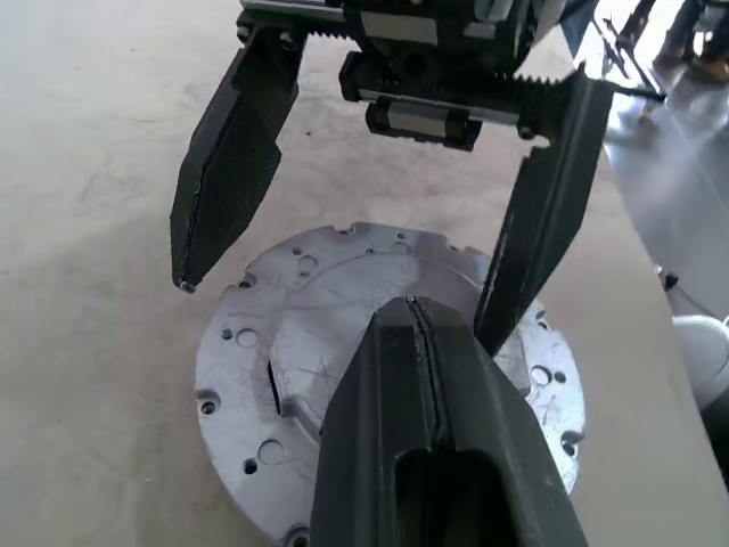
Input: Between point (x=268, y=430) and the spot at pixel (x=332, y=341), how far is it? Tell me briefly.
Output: Roughly 0.025 meters.
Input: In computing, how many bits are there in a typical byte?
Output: Eight bits
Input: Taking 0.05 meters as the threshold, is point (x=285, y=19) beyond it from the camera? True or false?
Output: true
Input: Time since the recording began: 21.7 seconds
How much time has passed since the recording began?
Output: 21.7 seconds
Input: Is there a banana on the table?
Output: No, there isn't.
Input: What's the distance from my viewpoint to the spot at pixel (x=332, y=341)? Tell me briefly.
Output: 0.107 meters from the camera.
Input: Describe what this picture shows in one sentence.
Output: Black gripper fingers are held over a round, silver-grey disc with holes around its edge, lying on a pale surface.
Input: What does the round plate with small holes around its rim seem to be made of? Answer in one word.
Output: Metal
